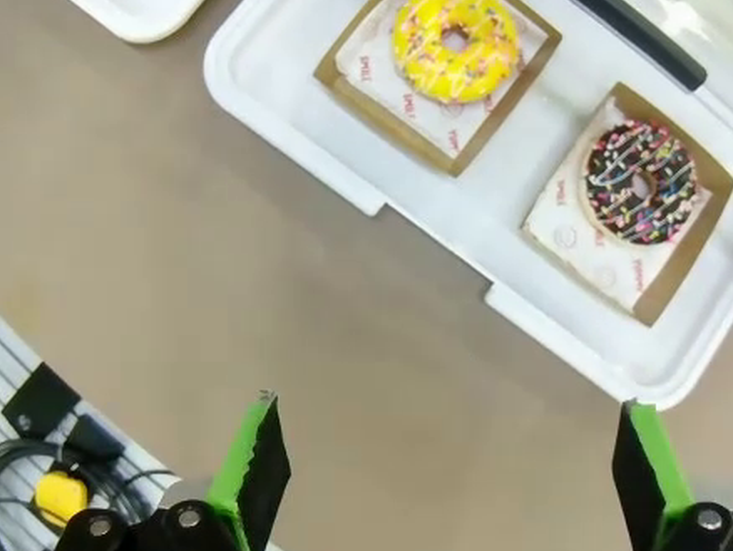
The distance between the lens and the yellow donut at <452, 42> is 41.4 cm.
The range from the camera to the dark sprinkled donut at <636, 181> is 42.1 cm.
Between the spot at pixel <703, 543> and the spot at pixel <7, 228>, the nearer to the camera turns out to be the spot at pixel <703, 543>.
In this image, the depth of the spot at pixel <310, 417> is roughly 45.8 cm.
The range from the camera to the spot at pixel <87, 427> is 59.0 cm.
